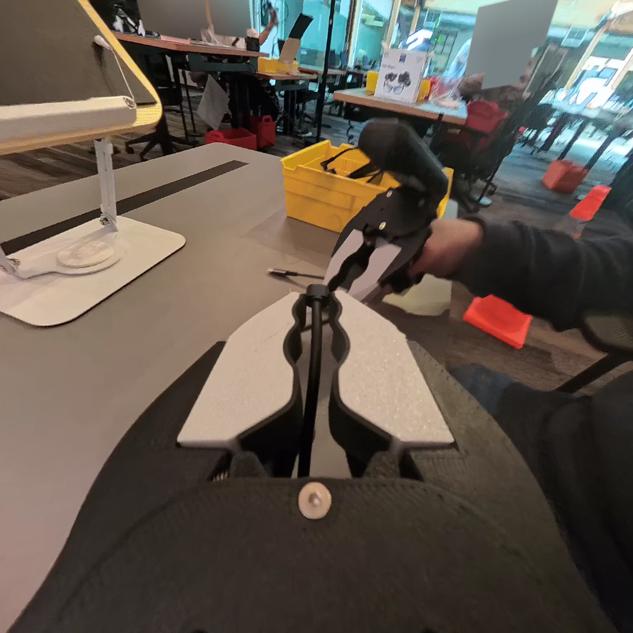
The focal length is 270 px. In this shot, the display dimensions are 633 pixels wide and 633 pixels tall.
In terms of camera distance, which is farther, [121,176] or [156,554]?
[121,176]

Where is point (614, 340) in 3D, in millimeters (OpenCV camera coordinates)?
(318, 26, 283)

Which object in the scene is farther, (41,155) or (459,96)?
(41,155)

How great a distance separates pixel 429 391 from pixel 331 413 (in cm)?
2.9

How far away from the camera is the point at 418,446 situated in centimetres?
6.2

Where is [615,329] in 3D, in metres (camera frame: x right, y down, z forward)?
(0.333, 0.014, 0.296)

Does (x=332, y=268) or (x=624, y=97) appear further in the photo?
(x=624, y=97)

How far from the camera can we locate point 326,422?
9.77 inches

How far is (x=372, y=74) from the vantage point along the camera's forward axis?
1.820 meters

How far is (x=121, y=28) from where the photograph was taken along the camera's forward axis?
1840 mm

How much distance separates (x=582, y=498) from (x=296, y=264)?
39.0 cm

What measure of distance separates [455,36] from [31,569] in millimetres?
7400

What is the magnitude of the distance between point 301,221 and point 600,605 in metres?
0.558

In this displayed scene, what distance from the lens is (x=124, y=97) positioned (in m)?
0.305

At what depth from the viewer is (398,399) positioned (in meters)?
0.073

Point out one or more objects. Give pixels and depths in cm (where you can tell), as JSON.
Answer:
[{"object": "black usb-c cable", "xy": [313, 370]}, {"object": "yellow bin", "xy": [318, 202], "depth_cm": 48.2}, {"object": "grey counter", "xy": [103, 359], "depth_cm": 26.9}]

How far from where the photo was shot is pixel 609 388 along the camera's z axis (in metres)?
0.248

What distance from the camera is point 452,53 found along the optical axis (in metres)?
4.648
